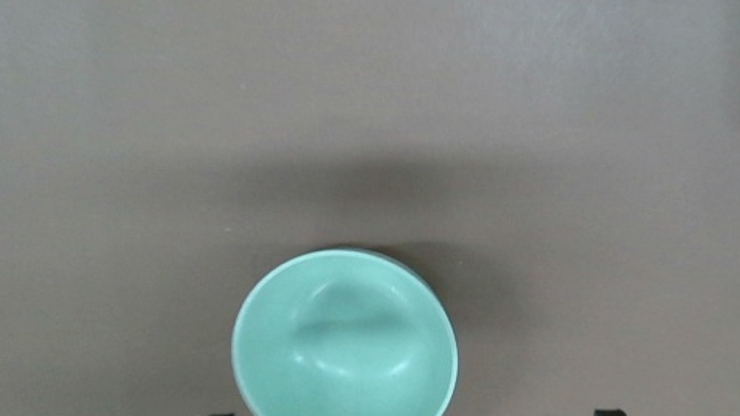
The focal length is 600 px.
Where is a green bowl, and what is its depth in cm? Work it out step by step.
Location: (345, 345)
Edges: (233, 356), (456, 356)
Apparent size = 456 - 233 = 223 px
Real size ~ 13.6 cm
Depth = focal length * real size / apparent size = 600 * 13.6 / 223 = 36.6 cm
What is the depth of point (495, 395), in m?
0.406
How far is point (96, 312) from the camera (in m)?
0.408
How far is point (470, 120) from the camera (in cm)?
37.1
